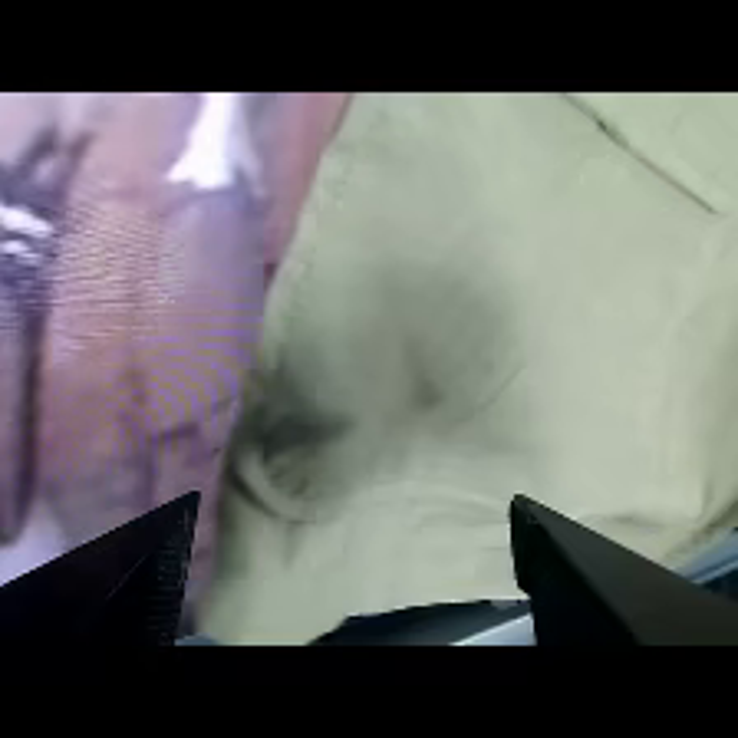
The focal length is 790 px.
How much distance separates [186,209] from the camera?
0.149m

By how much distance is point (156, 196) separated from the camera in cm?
14.5

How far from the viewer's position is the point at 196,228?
0.153 m

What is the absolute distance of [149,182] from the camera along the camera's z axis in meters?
0.143
